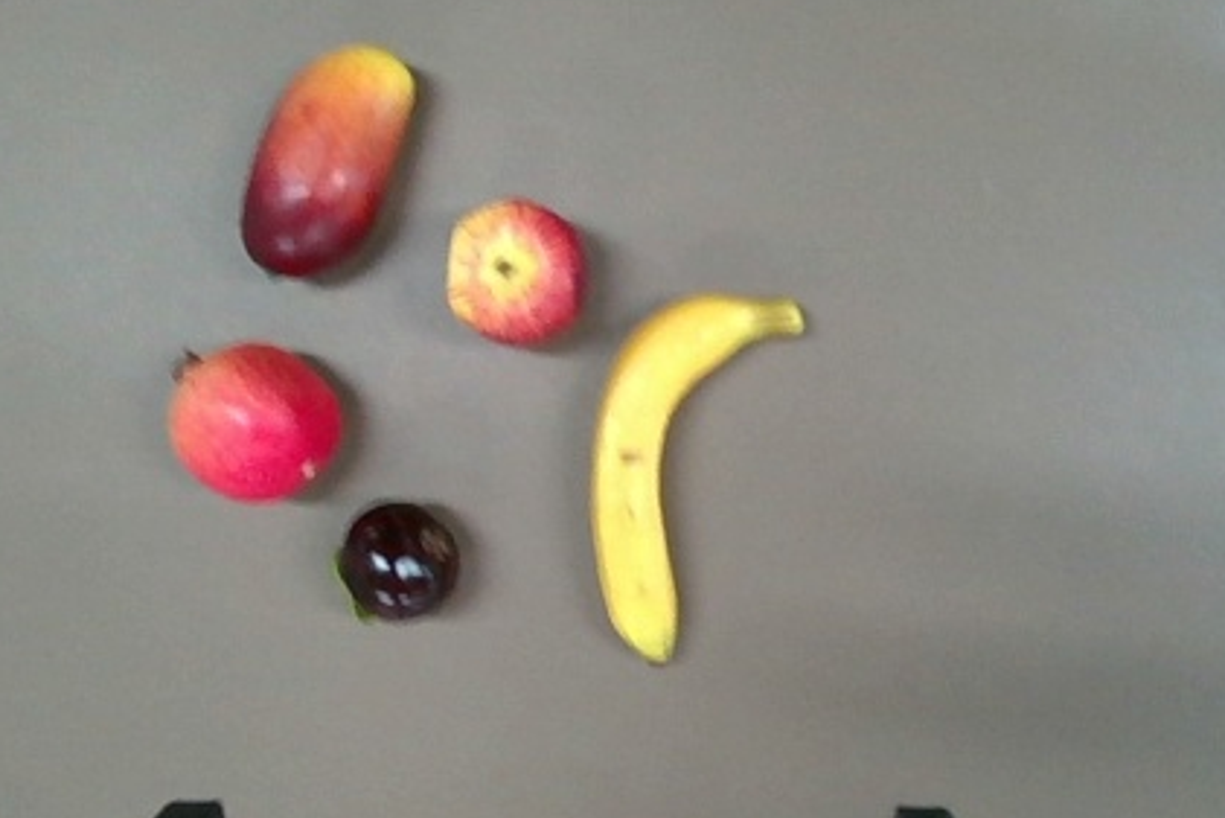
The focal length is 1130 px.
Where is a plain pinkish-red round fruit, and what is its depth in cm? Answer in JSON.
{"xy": [254, 417], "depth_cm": 53.0}
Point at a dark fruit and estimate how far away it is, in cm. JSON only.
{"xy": [397, 563], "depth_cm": 54.6}
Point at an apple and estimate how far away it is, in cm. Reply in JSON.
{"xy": [519, 263], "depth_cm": 52.2}
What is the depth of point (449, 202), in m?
0.585
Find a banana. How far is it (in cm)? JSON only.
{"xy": [693, 336], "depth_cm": 54.9}
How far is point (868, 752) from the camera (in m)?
0.585
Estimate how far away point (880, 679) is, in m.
0.583
